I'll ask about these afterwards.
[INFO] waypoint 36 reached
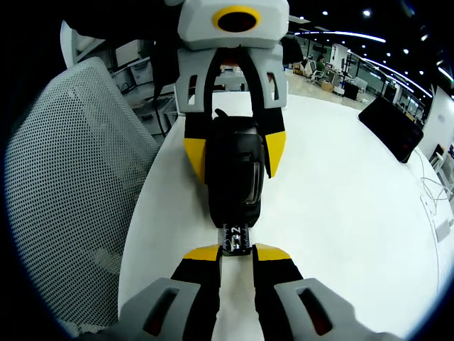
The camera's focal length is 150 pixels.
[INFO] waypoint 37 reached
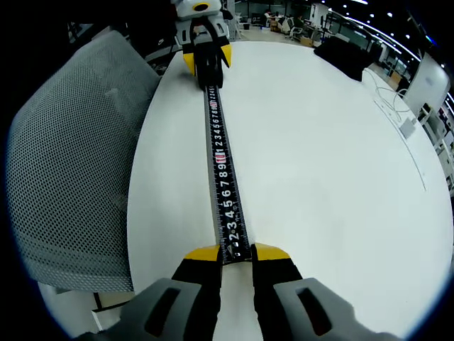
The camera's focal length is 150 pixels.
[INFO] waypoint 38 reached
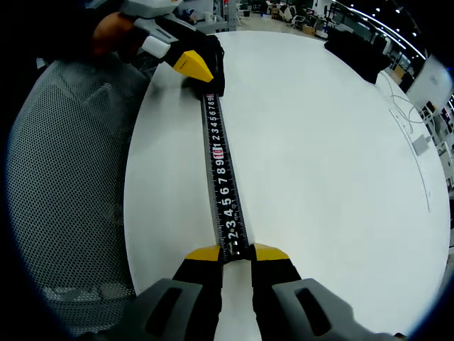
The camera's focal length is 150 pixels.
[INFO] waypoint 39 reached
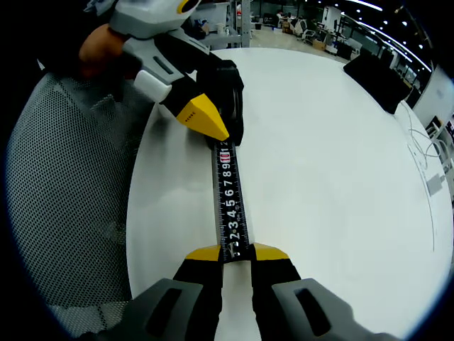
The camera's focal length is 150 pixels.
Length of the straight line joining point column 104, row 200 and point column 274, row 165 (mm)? 211 mm
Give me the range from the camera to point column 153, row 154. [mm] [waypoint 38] Roughly 165 mm.
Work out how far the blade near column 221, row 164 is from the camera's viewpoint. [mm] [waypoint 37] Looks like 157 mm.
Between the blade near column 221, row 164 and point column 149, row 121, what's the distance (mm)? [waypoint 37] Looks like 156 mm.
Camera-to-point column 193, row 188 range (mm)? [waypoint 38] It's 147 mm away.
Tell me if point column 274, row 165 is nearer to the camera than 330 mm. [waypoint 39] Yes
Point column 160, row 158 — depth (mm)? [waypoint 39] Somewhere near 173 mm.
